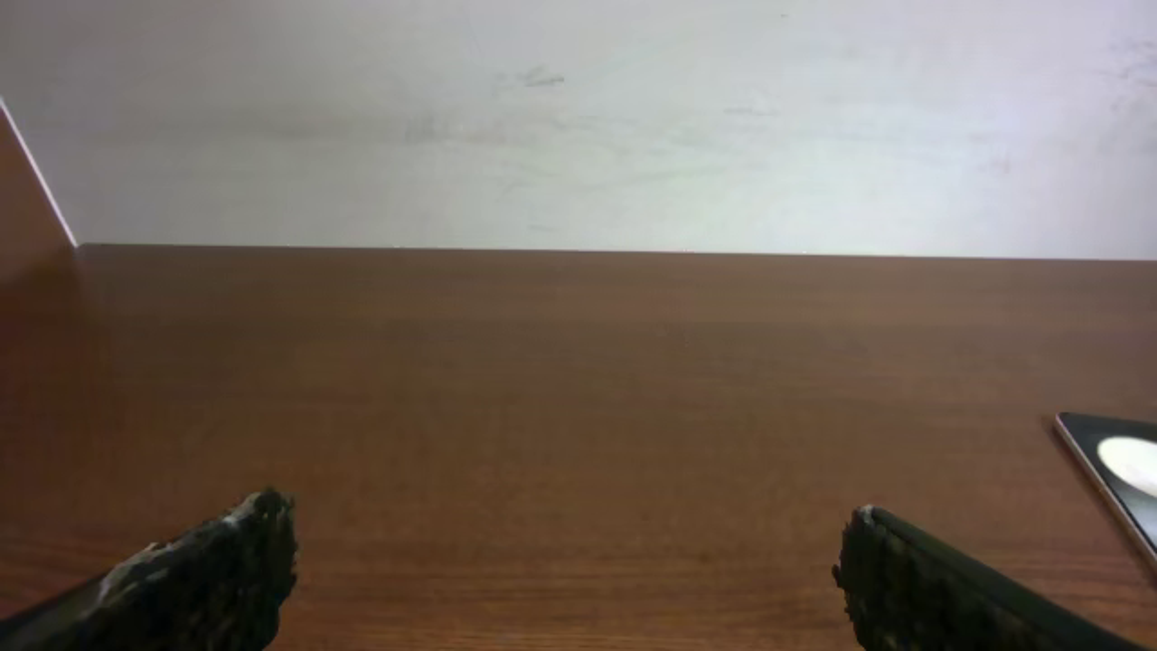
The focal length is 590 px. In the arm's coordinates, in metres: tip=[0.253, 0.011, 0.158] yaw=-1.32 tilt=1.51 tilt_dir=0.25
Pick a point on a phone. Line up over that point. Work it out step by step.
Phone: at (1119, 469)
Going straight down, the gripper lands: below the picture
Offset right in the picture ≈ 0.313 m
Offset up in the picture ≈ 0.188 m
Picture right, in the arm's axes = (cos(yaw), sin(yaw)) = (cos(-1.32), sin(-1.32)) = (0.248, -0.969)
Picture up, in the arm's axes = (-sin(yaw), cos(yaw)) = (0.969, 0.248)
Move = offset right * picture right + offset up * picture up = 0.313 * (0.248, -0.969) + 0.188 * (0.969, 0.248) = (0.260, -0.257) m
Target = tip + move = (0.253, 0.011) + (0.260, -0.257) = (0.513, -0.246) m
Length of the move = sqrt(0.260^2 + (-0.257)^2) = 0.366 m
Already lined up (within 0.02 m)? 0.366 >= 0.02, so no
